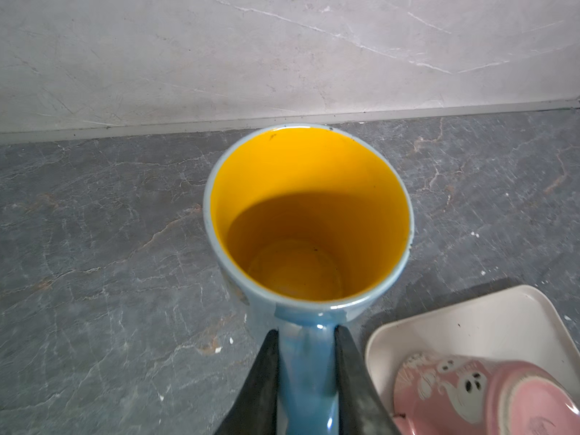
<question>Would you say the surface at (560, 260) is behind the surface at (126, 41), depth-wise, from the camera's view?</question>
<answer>yes</answer>
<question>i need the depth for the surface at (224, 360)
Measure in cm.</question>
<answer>Roughly 25.9 centimetres from the viewpoint.</answer>
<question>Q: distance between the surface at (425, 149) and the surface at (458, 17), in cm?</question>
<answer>Straight line: 17.1 centimetres.</answer>
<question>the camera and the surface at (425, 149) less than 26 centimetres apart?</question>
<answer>no</answer>
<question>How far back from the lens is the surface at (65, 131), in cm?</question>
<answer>I'd estimate 34.4 centimetres.</answer>
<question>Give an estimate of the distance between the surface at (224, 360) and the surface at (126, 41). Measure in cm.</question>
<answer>33.9 centimetres</answer>
